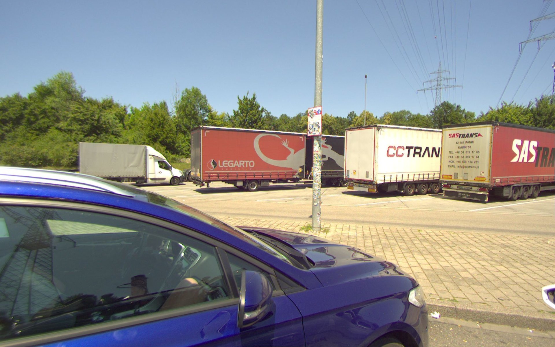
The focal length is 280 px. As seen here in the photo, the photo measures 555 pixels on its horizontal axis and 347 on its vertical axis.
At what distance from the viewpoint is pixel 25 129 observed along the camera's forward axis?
37820mm

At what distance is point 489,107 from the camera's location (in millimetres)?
39980

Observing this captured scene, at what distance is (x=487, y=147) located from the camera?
14.2 meters

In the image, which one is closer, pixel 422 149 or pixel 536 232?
pixel 536 232

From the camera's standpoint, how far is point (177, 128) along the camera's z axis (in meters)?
44.5

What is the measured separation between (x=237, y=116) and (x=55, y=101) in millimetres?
25748

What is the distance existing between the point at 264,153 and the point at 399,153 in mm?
8611

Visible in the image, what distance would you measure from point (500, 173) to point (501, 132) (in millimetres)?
2040

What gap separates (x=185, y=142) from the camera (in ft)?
134

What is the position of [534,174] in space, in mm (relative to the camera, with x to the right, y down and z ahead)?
(15343, -69, 17119)

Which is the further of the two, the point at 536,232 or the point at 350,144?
the point at 350,144

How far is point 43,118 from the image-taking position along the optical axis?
39.8 metres

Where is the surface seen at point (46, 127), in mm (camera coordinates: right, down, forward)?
(-32743, -6554, 40075)

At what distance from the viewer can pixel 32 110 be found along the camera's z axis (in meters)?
38.7

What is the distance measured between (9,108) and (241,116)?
30109mm

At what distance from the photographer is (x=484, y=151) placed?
1432 cm

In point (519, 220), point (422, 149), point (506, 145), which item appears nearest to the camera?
point (519, 220)

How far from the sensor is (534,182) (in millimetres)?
17492

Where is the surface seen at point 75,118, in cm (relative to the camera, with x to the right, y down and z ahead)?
(-2762, -739, 3845)

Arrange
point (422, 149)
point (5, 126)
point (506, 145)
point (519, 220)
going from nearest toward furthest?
1. point (519, 220)
2. point (506, 145)
3. point (422, 149)
4. point (5, 126)

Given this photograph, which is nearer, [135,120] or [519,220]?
[519,220]

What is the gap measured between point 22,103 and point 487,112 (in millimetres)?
63246

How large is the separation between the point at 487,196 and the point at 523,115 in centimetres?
2732
